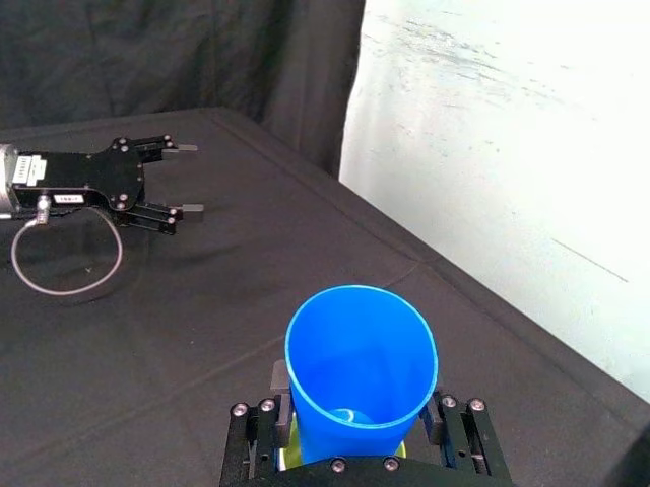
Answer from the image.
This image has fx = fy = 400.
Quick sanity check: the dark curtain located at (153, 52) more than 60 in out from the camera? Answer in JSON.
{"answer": false}
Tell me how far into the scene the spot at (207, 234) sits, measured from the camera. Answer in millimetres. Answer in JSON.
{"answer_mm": 480}
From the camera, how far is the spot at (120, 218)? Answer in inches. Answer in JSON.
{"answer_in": 13.8}
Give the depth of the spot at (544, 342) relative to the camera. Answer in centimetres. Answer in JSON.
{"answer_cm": 39.8}
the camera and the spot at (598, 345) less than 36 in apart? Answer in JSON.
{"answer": true}
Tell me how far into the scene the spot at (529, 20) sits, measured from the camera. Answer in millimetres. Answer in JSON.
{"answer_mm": 576}
